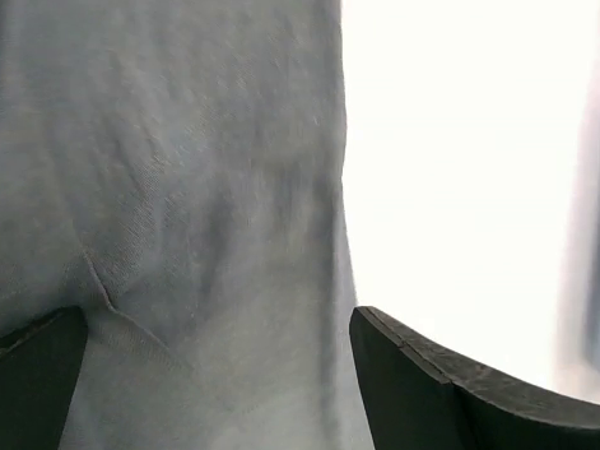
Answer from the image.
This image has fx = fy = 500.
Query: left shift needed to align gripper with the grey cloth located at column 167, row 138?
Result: Yes
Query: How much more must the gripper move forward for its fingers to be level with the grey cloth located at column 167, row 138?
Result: ~4.2 centimeters
